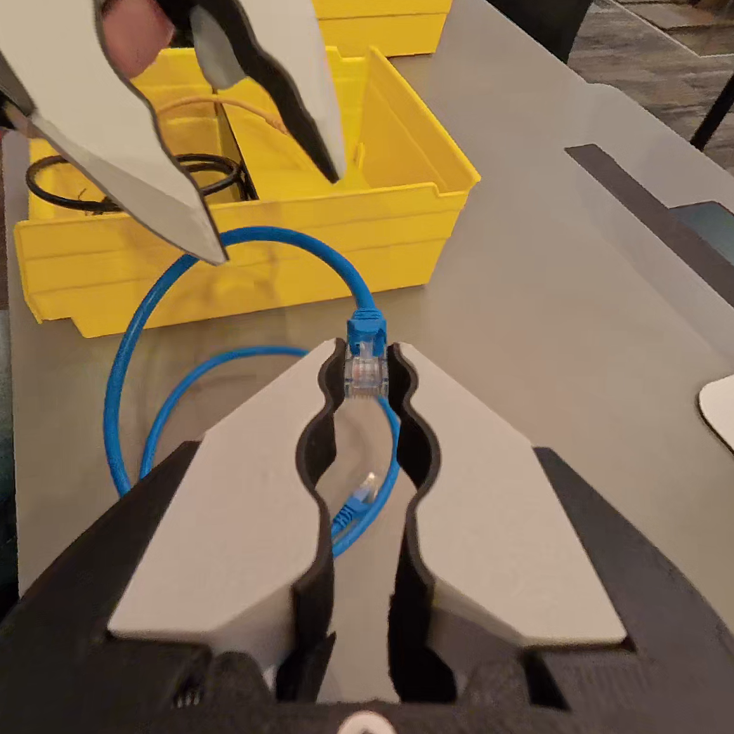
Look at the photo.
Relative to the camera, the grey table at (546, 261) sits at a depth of 47.7 cm.
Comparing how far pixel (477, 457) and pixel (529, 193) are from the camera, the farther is pixel (529, 193).
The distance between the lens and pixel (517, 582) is 6.8 cm.
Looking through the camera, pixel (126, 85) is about 13.5 cm away.
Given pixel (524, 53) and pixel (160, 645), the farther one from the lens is pixel (524, 53).
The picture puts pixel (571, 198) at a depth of 54.9 cm.
